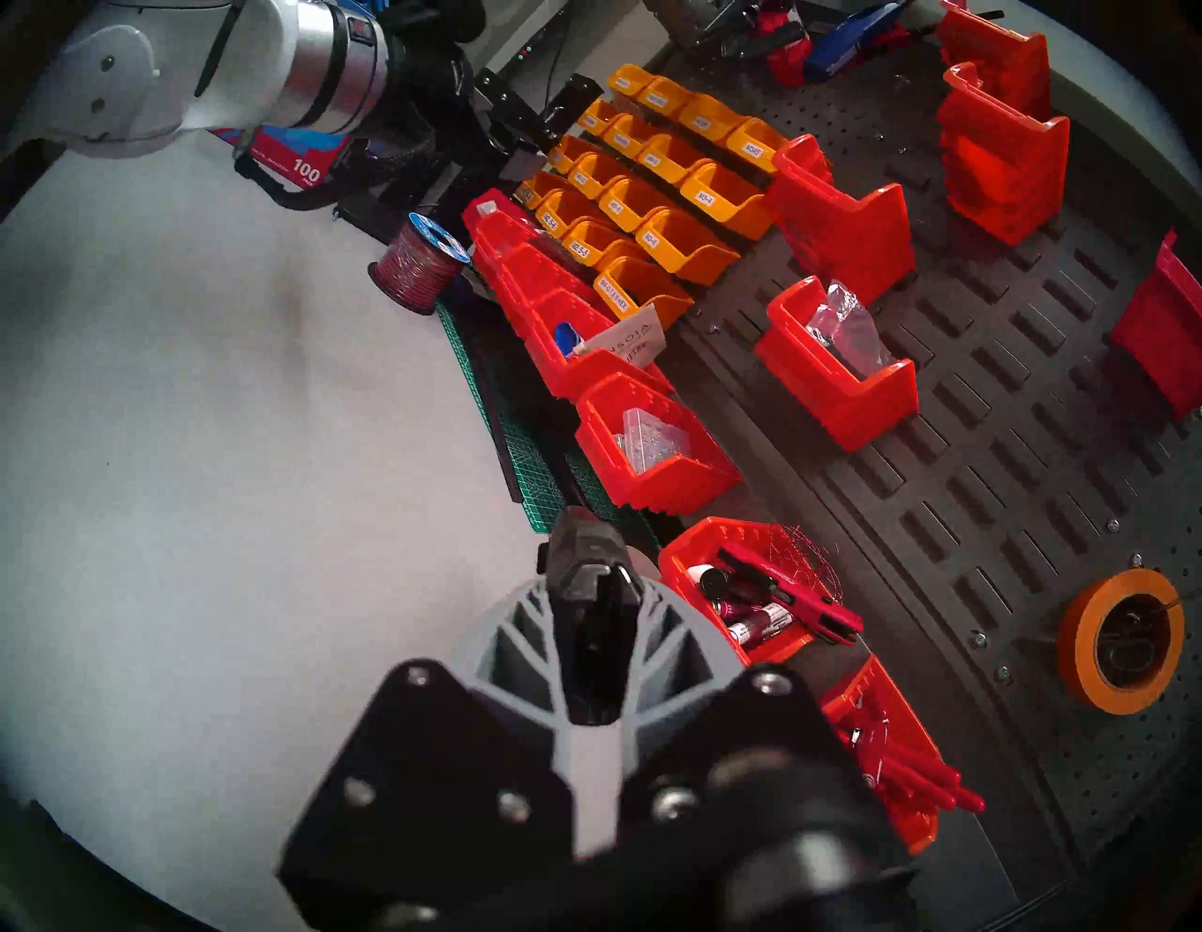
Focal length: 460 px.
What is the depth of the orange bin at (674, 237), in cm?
57.2
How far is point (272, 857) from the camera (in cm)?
13.3
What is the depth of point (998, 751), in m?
0.304
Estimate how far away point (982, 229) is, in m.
0.381
